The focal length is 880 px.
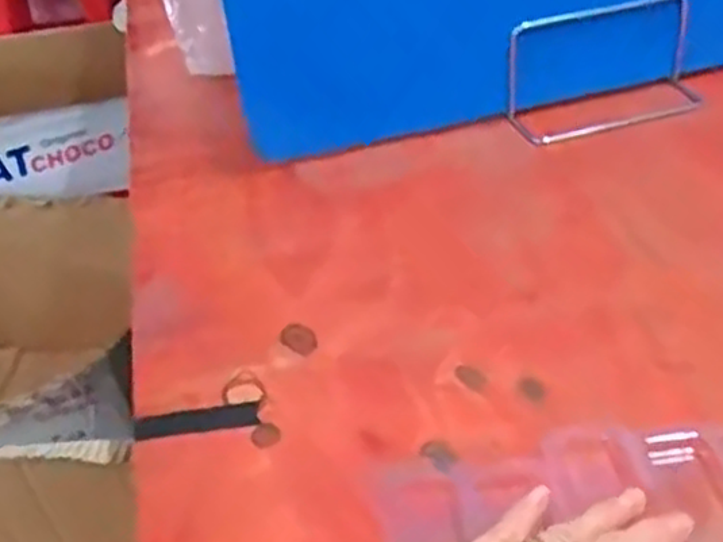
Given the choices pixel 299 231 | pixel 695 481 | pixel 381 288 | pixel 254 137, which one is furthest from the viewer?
pixel 254 137

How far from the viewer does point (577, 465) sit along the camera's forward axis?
429mm

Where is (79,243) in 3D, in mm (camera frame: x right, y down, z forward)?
(-504, -48, 1561)

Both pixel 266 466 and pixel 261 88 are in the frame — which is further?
pixel 261 88

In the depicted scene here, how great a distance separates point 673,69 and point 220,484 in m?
0.524

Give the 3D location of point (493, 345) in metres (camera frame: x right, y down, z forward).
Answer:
(0.077, 0.043, 0.510)

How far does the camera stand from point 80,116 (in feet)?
5.028

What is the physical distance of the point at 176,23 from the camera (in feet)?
3.164

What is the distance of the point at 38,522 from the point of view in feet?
1.896

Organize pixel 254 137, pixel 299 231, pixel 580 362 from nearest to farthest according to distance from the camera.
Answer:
pixel 580 362, pixel 299 231, pixel 254 137

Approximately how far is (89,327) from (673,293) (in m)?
1.314

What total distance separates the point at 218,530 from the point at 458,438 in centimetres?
13.0

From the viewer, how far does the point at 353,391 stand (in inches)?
19.16

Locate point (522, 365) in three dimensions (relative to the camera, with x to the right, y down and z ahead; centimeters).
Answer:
(9.1, 5.3, 49.5)

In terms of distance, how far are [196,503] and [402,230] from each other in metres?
0.245

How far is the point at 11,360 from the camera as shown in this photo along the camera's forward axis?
1.614 metres

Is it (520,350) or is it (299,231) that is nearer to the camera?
(520,350)

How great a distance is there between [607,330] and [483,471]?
13.7 centimetres

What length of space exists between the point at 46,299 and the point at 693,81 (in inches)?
48.58

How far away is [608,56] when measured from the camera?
711 mm

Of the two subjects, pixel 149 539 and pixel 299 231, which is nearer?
pixel 149 539

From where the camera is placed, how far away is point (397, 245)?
1.945 ft

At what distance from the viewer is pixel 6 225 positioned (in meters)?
1.517
